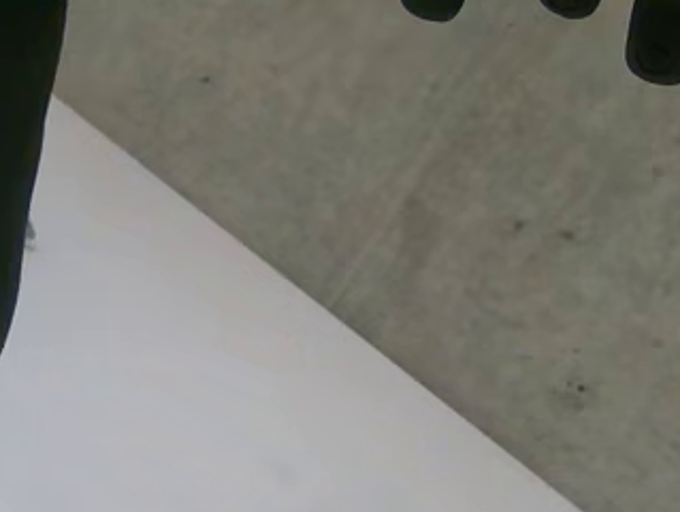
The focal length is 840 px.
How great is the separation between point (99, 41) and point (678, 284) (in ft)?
1.866

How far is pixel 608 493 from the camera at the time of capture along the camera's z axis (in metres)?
0.625

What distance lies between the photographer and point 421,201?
0.687 m

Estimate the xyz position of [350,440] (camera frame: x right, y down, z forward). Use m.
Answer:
(0.007, 0.119, 0.539)

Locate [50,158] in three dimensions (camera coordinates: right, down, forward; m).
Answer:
(-0.226, -0.075, 0.683)

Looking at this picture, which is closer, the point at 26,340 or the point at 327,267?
the point at 26,340

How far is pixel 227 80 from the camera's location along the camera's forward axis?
2.505ft

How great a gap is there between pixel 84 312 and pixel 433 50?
13.75 inches

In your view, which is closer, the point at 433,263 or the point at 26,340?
the point at 26,340

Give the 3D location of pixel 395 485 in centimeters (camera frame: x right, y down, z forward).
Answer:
(3.5, 14.5, 52.2)

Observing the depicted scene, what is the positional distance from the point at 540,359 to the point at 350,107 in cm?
26.0

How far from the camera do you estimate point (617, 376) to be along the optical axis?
622 millimetres

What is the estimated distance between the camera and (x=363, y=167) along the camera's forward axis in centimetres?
70.9

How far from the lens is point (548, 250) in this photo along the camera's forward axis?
2.109ft

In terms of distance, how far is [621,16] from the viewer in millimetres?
616

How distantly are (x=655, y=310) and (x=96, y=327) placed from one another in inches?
15.41

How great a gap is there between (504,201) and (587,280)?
0.090m

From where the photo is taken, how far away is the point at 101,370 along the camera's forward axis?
46.0cm

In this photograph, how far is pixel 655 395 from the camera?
60.9 cm

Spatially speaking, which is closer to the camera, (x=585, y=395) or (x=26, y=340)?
(x=26, y=340)

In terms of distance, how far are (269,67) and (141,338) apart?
322 mm
